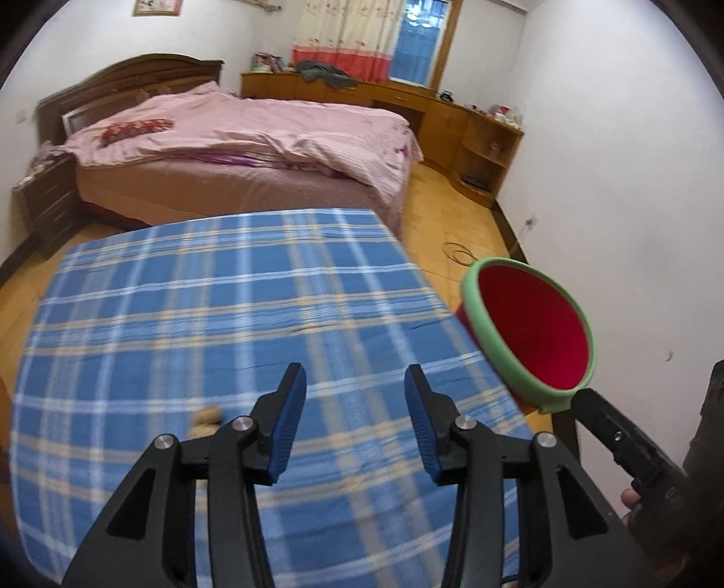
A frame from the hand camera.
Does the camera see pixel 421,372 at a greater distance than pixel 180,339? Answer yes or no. No
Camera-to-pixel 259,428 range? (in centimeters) 7.4 cm
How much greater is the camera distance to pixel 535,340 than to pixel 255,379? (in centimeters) 21.8 cm
